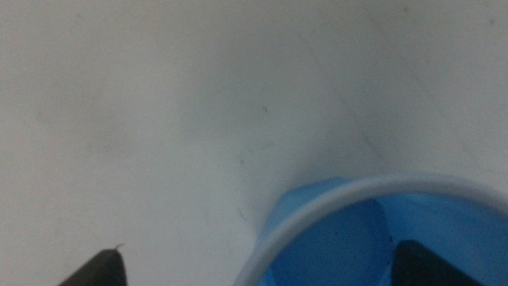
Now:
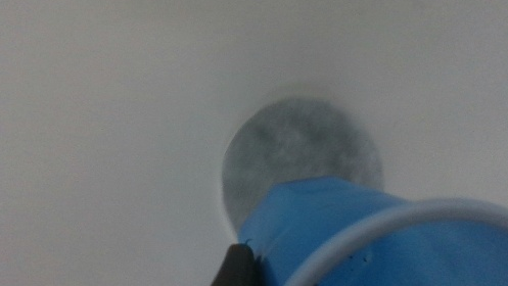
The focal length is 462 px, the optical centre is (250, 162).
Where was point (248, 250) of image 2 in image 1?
on the gripper
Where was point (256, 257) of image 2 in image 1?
on the gripper
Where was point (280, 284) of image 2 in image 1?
on the gripper
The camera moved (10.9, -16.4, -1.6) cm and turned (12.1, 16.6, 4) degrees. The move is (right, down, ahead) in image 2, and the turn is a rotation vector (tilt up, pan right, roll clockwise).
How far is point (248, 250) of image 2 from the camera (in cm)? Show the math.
Match in image 1: it moves with the camera, so can't triangulate
Estimated depth ≈ 11.1 cm
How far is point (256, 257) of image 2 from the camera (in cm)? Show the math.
Match in image 1: it moves with the camera, so can't triangulate
Estimated depth ≈ 11.2 cm
